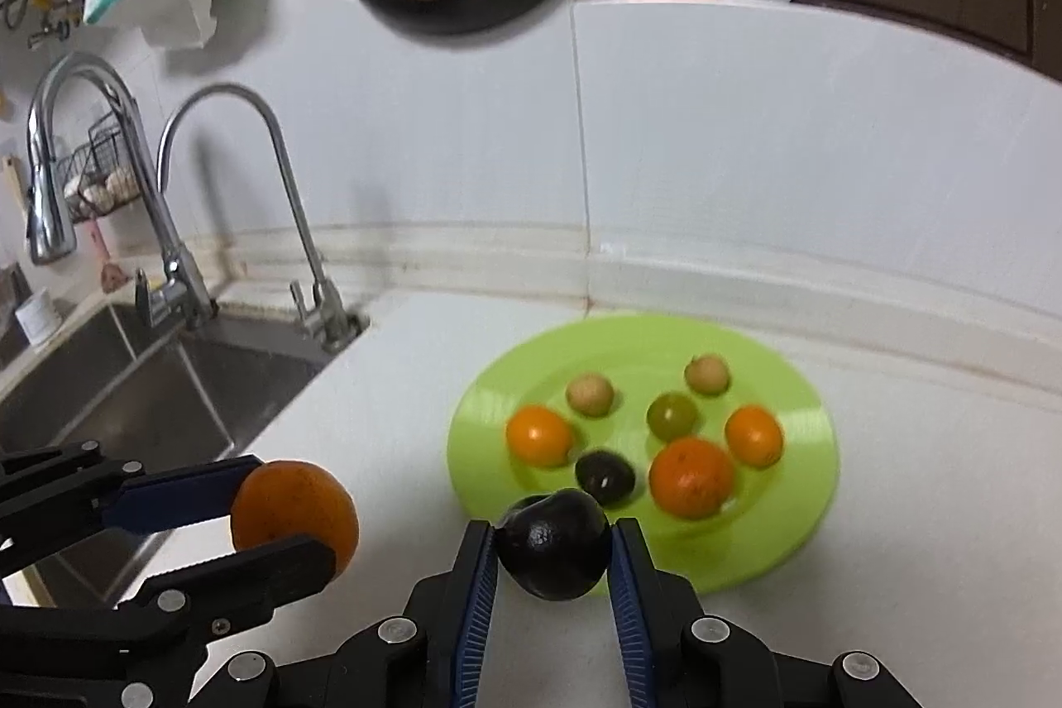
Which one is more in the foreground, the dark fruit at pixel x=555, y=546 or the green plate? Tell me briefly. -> The nearer one is the dark fruit.
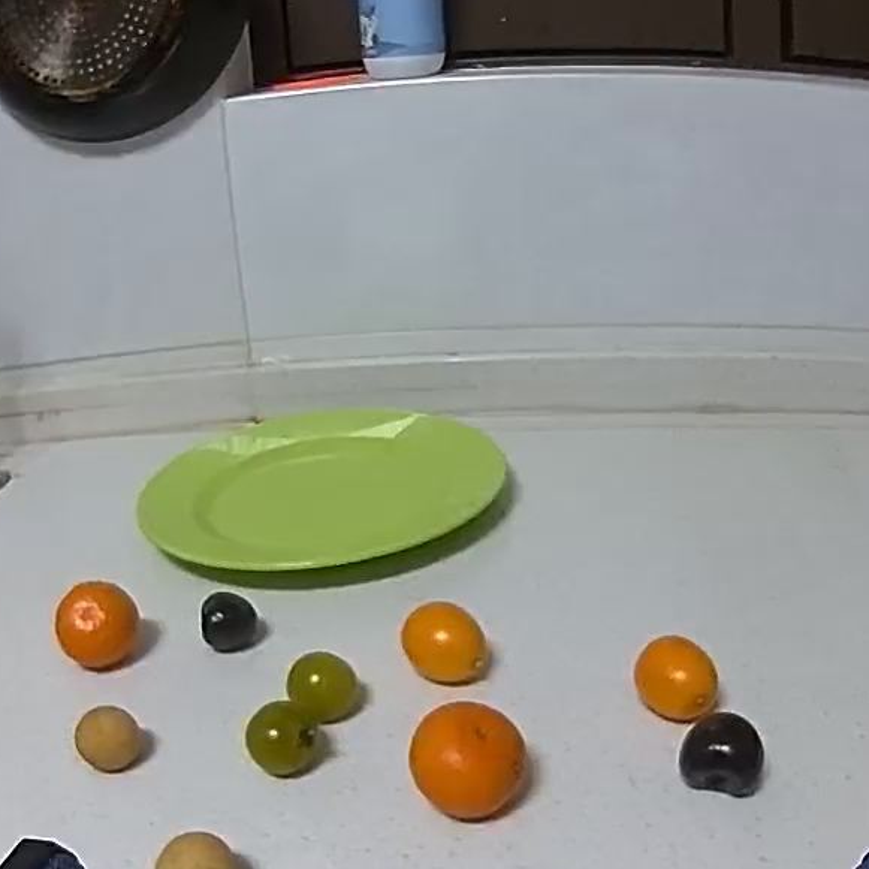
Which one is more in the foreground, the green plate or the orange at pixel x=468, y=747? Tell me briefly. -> The nearer one is the orange.
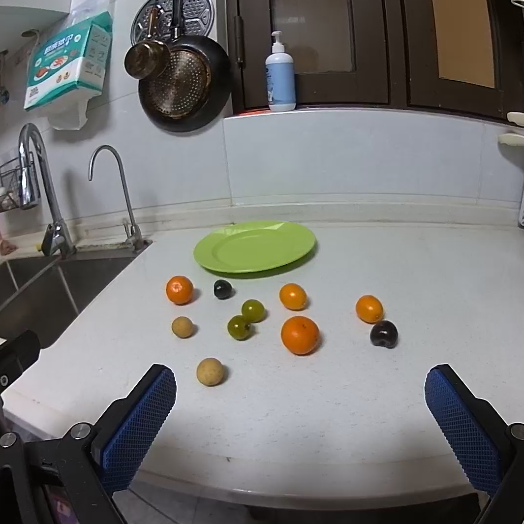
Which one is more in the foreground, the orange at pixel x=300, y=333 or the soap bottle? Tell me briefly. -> The nearer one is the orange.
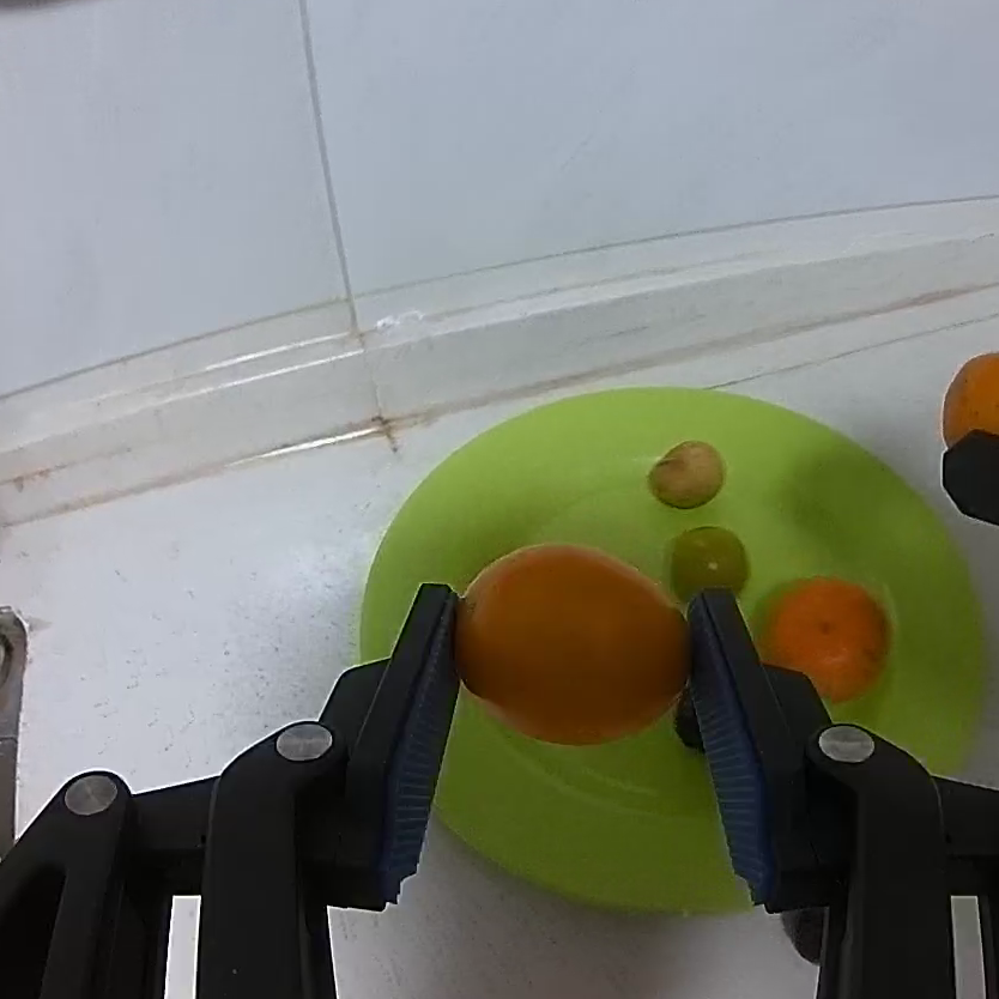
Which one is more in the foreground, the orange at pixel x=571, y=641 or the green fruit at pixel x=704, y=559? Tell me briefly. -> The nearer one is the orange.
